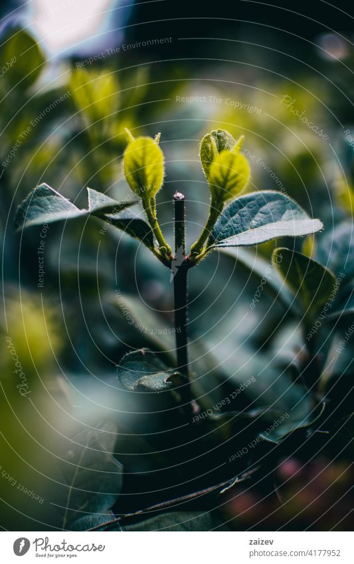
Input: How wide is the plant stem @ (x=180, y=283), so I know how far to open the claw, in cm?
Output: 0.5 cm
Input: Please report the distance between the lens and the green leaf @ (x=65, y=210).
A) 63.8 cm
B) 15.6 cm
C) 25.0 cm
D) 39.9 cm
Output: C
